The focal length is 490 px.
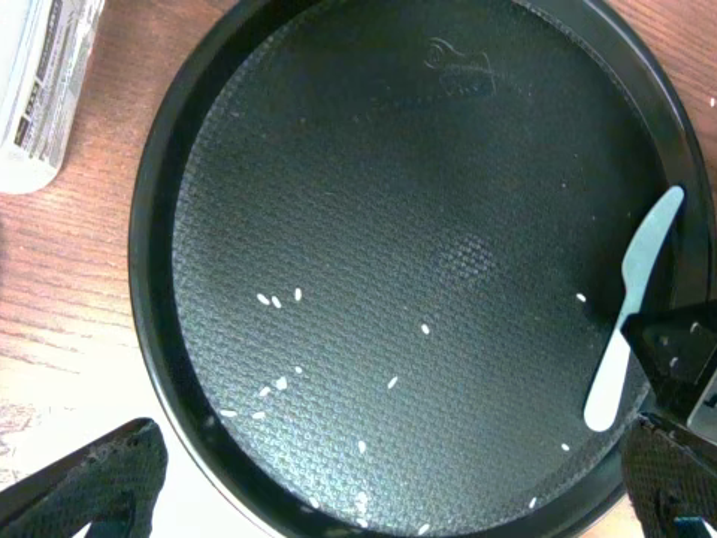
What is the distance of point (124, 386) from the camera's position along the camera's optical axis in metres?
0.239

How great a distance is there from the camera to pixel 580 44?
30.5 centimetres

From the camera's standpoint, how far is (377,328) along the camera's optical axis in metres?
0.269

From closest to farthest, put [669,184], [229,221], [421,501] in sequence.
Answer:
[229,221], [421,501], [669,184]

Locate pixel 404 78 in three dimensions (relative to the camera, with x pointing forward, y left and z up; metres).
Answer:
(0.274, -0.026, 0.108)

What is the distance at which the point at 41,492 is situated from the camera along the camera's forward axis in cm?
6.7

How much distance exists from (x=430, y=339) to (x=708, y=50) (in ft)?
1.013

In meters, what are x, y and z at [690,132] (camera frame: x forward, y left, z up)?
(0.315, -0.229, 0.094)

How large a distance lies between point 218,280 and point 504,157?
180 mm

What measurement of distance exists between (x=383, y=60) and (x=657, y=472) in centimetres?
24.6

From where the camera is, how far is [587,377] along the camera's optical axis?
12.06 inches

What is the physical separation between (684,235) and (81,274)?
0.374 meters

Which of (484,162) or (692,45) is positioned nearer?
(484,162)

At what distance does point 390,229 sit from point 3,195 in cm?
18.2

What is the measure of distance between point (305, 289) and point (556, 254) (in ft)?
0.527

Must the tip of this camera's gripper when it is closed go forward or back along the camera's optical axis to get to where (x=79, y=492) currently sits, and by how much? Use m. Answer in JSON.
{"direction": "back", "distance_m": 0.021}

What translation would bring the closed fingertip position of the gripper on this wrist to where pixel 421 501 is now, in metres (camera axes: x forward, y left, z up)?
(0.180, -0.030, -0.099)

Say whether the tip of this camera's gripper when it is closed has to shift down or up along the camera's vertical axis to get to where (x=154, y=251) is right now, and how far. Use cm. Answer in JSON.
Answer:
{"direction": "up", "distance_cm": 4.2}

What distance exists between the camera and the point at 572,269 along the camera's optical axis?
0.997ft

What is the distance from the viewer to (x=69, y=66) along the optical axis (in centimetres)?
21.5

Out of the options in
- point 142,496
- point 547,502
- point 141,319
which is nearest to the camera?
point 142,496

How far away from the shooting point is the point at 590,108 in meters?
0.308

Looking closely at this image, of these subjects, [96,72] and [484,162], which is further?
[484,162]

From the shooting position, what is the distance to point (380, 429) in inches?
10.59

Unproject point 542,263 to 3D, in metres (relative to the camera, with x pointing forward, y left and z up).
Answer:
(0.298, -0.117, 0.003)

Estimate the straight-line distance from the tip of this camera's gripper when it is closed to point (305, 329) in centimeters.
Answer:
16.7

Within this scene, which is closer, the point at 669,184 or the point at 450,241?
the point at 450,241
